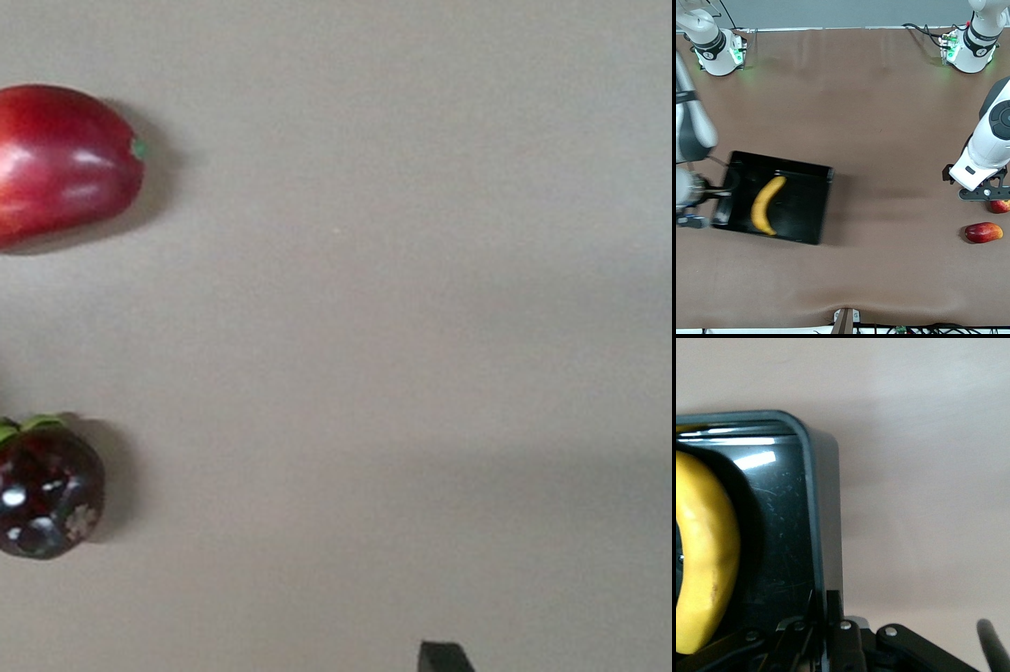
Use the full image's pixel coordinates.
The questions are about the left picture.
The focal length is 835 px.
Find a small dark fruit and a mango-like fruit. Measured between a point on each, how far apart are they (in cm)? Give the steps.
Small dark fruit: pixel (37, 493), depth ~ 36.0 cm
Mango-like fruit: pixel (7, 165), depth ~ 33.4 cm
Difference across the image ~ 13.5 cm
Depth difference = 36.0 - 33.4 = 2.6 cm
Straight-line distance = sqrt(difference across the image**2 + depth difference**2) = sqrt(13.5**2 + 2.6**2) = 13.7 cm
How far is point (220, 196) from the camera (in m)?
0.379
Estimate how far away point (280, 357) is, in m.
0.386
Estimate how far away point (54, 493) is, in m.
0.361
